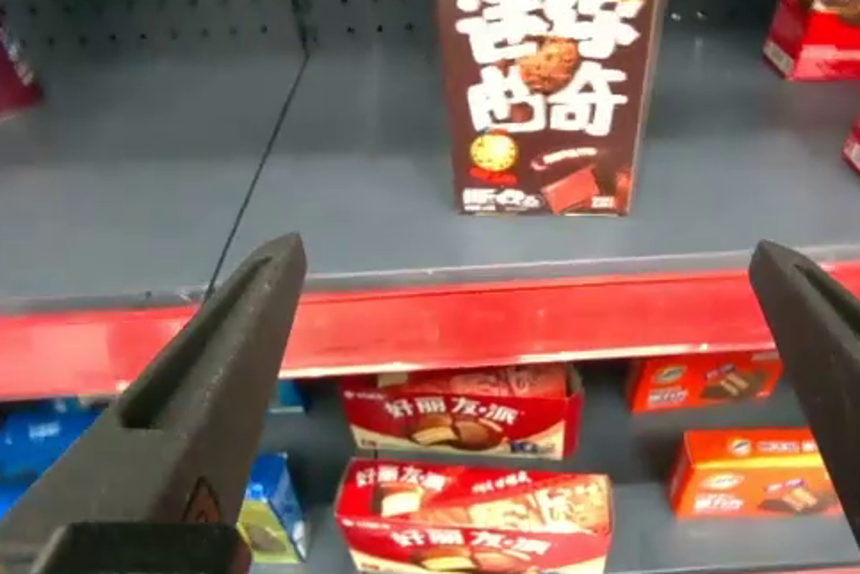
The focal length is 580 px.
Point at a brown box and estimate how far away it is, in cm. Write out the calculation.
Pixel: (545, 75)
Endpoints: (446, 83), (650, 83)
Apparent span = 650 − 446 = 204 px
True span ≈ 9.0 cm
Distance = focal length × true span / apparent span = 580 × 9.0 / 204 = 25.6 cm
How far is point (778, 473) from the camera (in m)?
0.542
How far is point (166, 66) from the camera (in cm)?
46.8
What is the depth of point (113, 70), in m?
0.466
